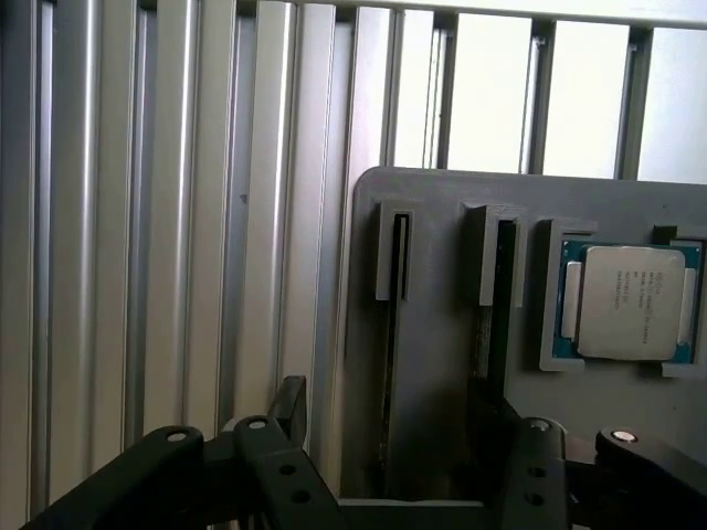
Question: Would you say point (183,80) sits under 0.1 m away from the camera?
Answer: no

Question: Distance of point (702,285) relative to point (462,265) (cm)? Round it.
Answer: Just about 9 cm.

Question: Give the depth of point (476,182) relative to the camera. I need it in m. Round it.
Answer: 0.17 m, roughly.

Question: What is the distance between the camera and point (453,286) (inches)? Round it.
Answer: Looks like 7 in.

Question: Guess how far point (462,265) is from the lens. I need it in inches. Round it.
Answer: The depth is 7 in.

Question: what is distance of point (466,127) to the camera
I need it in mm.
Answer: About 176 mm.

